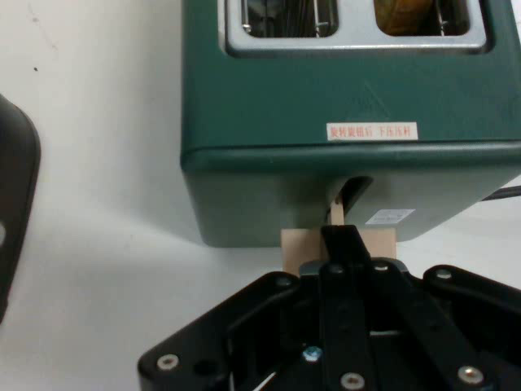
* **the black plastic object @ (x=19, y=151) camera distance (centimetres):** 29
